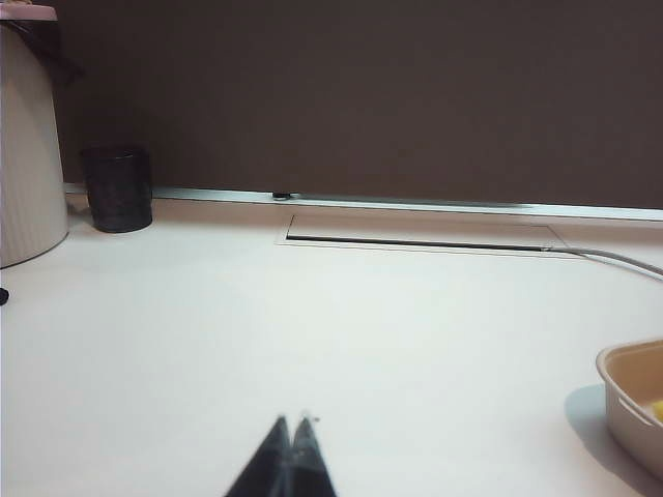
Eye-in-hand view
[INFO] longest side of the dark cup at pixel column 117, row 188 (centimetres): 11.3
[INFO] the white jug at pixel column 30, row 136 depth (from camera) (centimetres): 49.4
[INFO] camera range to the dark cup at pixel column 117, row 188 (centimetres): 59.0
